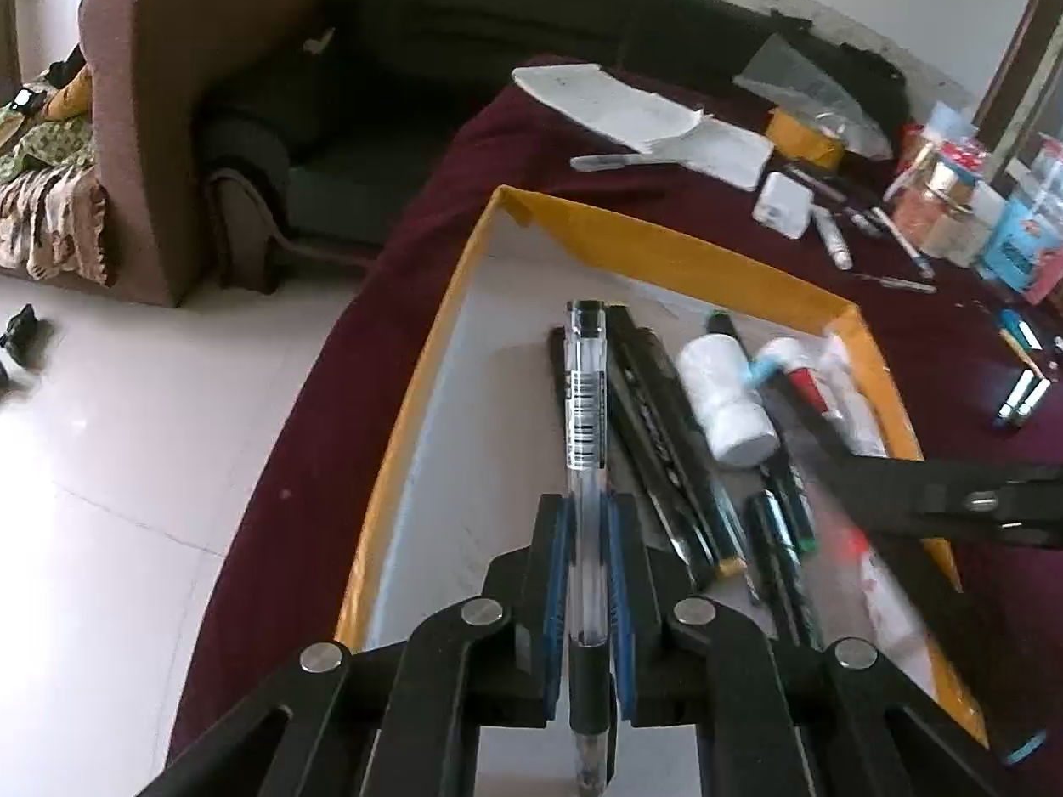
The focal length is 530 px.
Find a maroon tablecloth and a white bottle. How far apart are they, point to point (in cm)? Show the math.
Maroon tablecloth: pixel (951, 346), depth: about 39.3 cm
White bottle: pixel (726, 397), depth: about 22.2 cm
Difference across the image: about 27.4 cm
Depth difference = 39.3 - 22.2 = 17.1 cm
Total distance = sqrt(difference across the image^2 + depth difference^2) = sqrt(27.4^2 + 17.1^2) = 32.3 cm
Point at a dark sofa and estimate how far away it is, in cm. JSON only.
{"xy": [475, 40], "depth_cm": 124.6}
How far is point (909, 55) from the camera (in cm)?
136.1
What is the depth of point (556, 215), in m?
0.272
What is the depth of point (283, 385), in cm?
100.2
